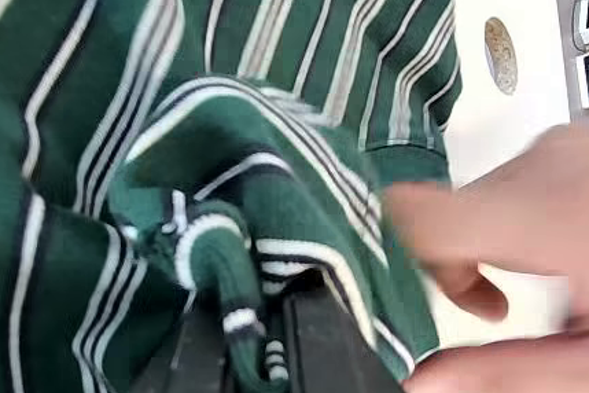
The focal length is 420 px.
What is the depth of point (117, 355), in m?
0.09
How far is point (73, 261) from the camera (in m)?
0.09
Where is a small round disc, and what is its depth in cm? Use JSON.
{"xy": [501, 57], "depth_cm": 29.9}
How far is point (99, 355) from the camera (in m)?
0.09
